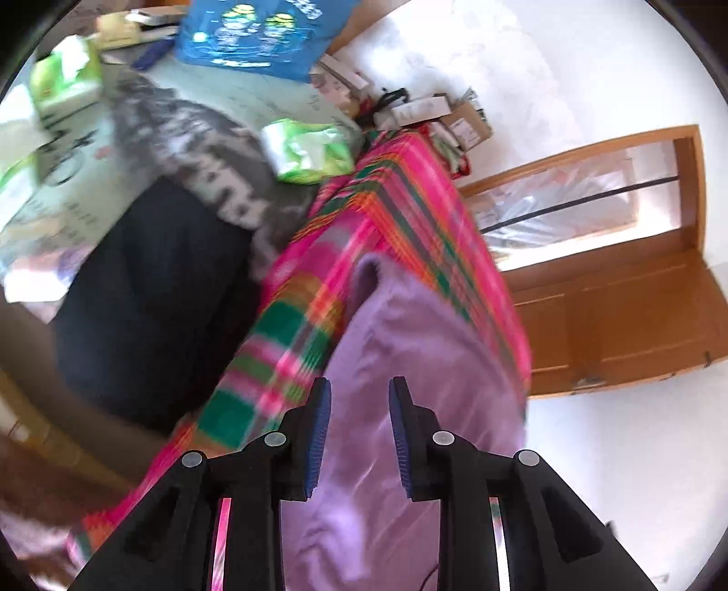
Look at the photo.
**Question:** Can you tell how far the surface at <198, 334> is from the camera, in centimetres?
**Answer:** Looks like 22.9 cm.

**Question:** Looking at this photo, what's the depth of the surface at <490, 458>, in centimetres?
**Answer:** Looks like 6.9 cm.

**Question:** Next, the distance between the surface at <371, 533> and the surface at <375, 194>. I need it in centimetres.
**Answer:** That's roughly 33.9 cm.

